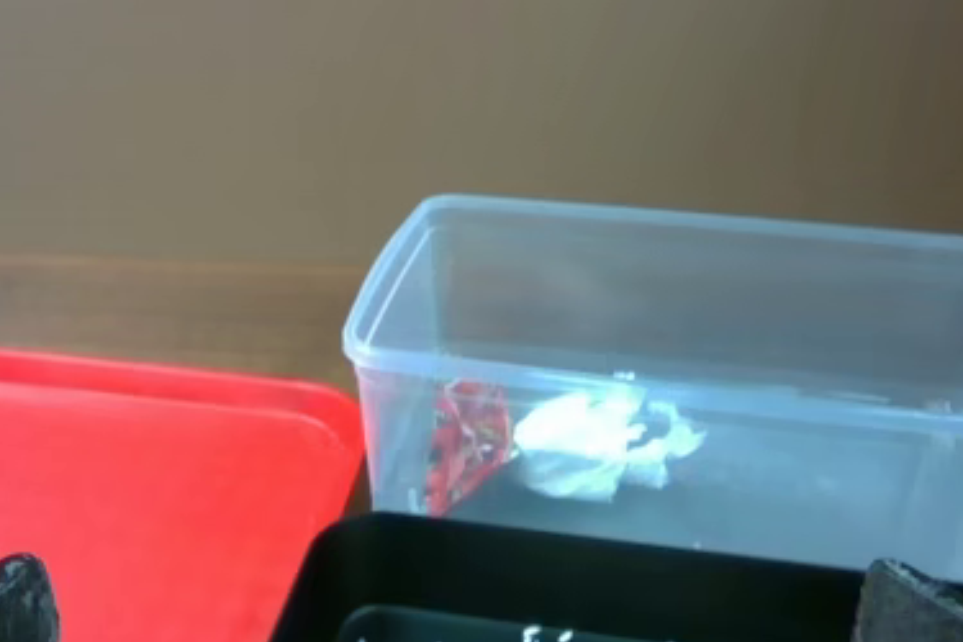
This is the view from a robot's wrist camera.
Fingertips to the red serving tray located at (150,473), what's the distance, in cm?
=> 34.5 cm
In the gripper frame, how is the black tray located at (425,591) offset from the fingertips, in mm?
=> Left by 13 mm; down by 172 mm; forward by 177 mm
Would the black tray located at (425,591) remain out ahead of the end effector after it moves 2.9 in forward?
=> Yes
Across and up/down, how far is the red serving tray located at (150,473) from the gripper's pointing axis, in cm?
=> Left by 14.9 cm; down by 17.5 cm
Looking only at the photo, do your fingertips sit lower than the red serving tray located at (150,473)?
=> Yes
